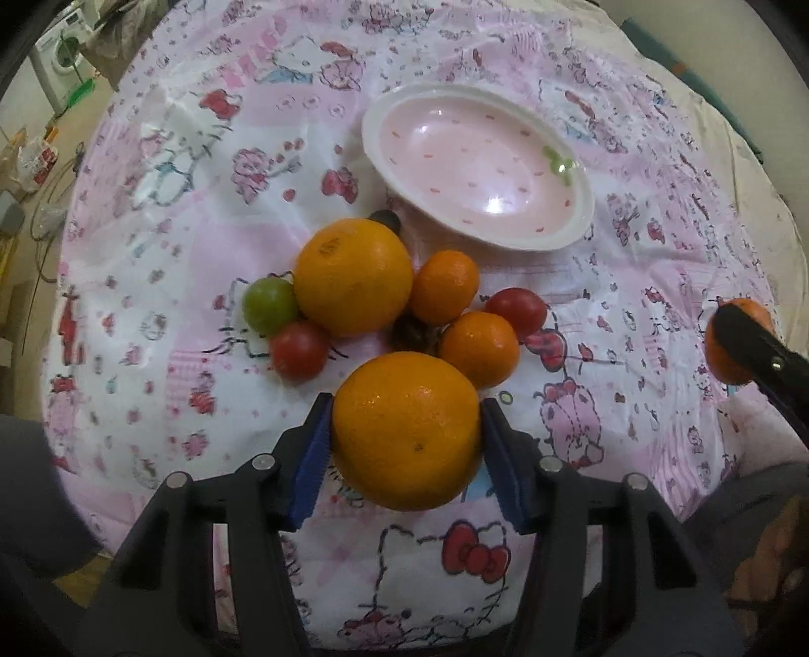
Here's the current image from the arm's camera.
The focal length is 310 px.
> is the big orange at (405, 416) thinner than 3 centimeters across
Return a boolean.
false
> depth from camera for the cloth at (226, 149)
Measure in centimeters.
I'd say 17 centimeters.
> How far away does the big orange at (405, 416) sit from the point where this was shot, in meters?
Maybe 0.10 meters.
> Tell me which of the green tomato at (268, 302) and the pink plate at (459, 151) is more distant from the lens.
The pink plate lies farther out.
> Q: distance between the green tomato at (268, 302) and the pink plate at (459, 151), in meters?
Looks like 0.20 meters.
